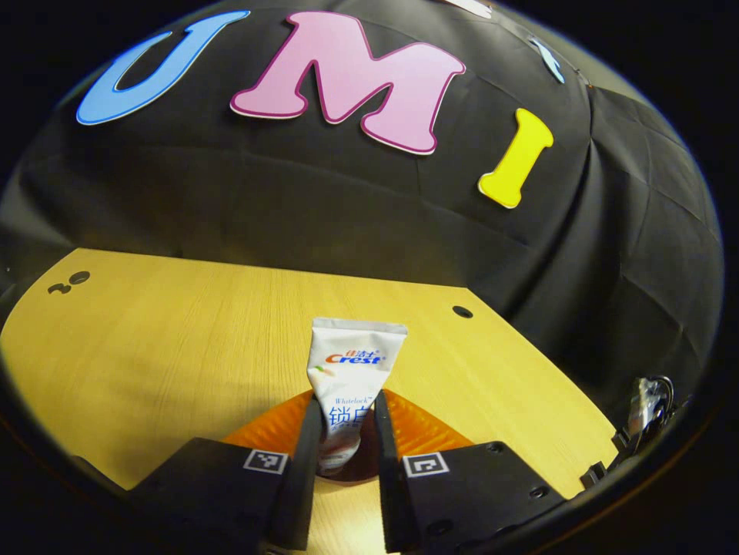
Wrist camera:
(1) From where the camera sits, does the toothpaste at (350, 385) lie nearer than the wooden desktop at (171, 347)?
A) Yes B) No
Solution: A)
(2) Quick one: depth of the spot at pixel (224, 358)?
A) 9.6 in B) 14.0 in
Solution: A)
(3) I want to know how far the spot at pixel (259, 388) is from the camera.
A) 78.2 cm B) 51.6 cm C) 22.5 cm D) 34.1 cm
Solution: C)
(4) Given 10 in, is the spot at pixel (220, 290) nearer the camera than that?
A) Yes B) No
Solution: B)
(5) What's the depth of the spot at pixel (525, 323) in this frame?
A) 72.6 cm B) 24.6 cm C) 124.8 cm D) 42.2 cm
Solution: A)
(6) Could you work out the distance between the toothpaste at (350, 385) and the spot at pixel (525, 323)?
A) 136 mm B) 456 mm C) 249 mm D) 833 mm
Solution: D)
